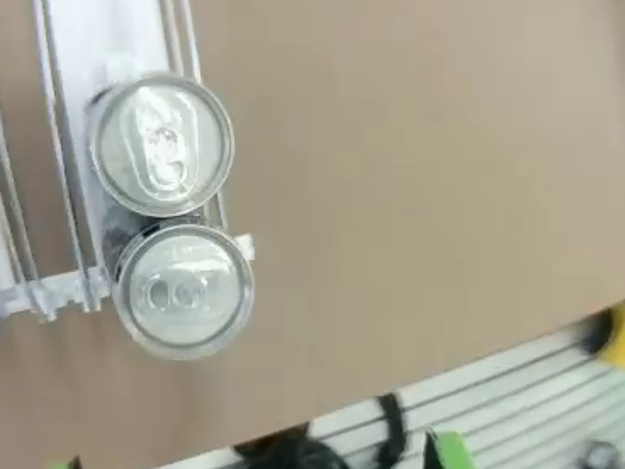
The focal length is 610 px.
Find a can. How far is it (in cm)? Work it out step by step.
Position in the image: (162, 140)
Endpoints: (90, 145), (233, 145)
Size in pixels = 233 - 90 = 143 px
Physical size ≈ 5.4 cm
Depth = focal length · physical size / size in pixels = 610 · 5.4 / 143 = 23.0 cm
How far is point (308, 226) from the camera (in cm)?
40.2
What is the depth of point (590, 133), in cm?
45.0
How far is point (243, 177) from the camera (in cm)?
38.3
